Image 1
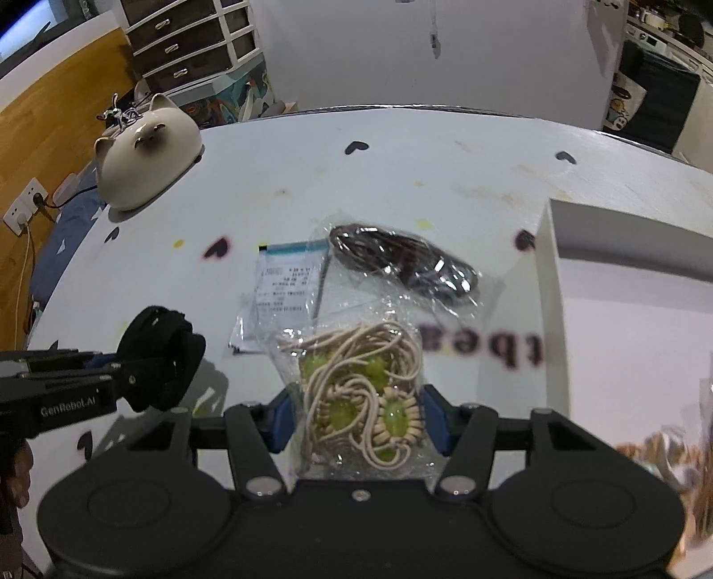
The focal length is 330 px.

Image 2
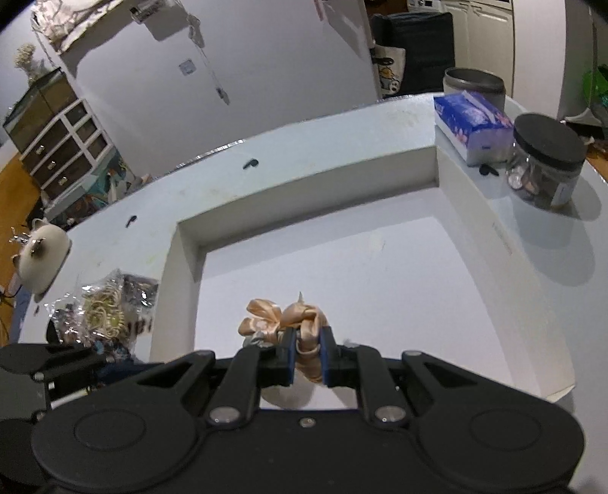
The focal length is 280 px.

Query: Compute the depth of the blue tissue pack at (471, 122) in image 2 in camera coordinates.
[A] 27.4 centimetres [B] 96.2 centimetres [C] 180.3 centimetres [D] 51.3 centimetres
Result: [A] 27.4 centimetres
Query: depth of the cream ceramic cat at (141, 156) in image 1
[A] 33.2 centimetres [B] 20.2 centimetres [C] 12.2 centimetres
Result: [A] 33.2 centimetres
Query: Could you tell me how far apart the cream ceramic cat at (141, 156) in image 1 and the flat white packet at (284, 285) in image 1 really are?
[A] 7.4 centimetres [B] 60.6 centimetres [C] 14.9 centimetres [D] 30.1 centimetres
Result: [D] 30.1 centimetres
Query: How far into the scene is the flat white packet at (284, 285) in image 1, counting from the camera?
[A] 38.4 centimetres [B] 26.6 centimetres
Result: [B] 26.6 centimetres
